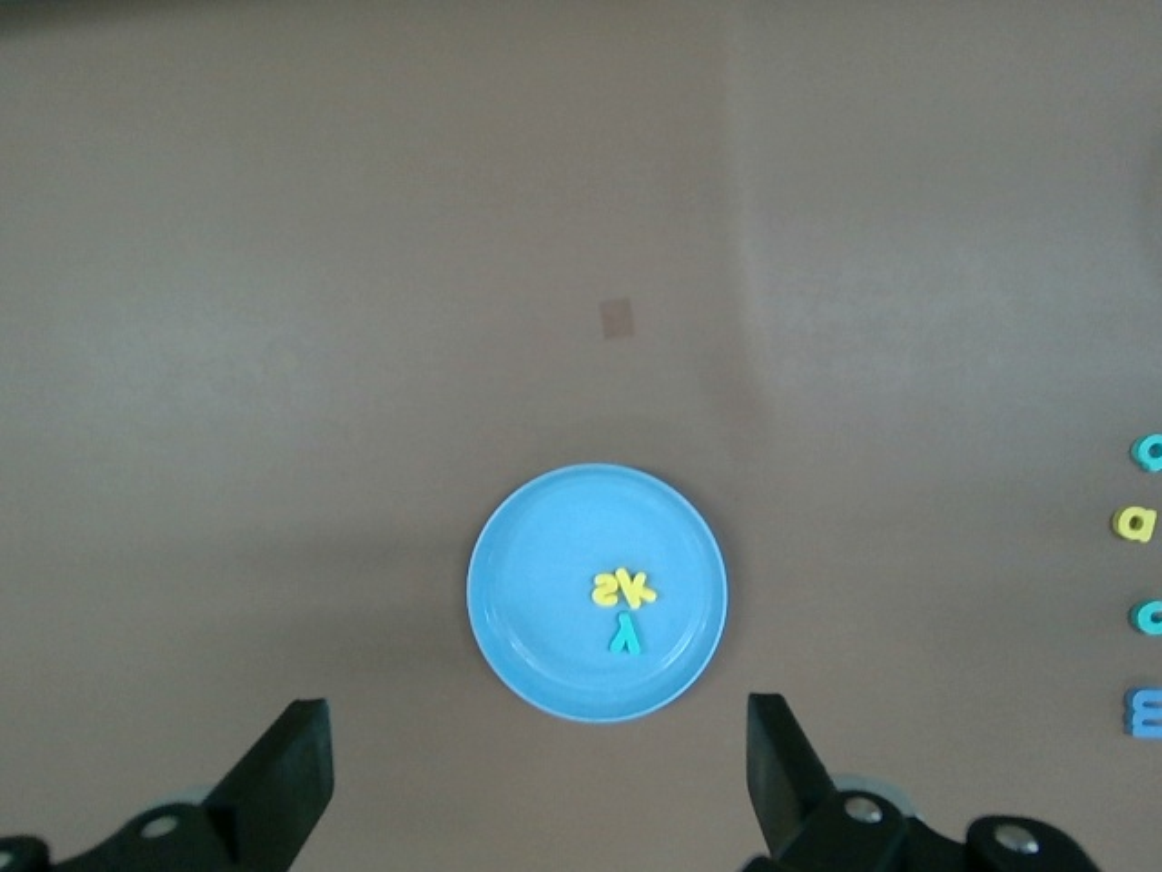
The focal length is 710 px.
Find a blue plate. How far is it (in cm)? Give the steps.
Pixel: (583, 522)
Edge pixels: (467, 594), (727, 594)
Size in the image = 727 - 467 = 260 px
True size ≈ 19.8 cm
Distance from the camera = focal length · true size / size in the image = 710 · 19.8 / 260 = 54.1 cm
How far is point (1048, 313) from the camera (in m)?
0.525
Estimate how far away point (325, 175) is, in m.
0.561
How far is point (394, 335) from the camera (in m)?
0.562
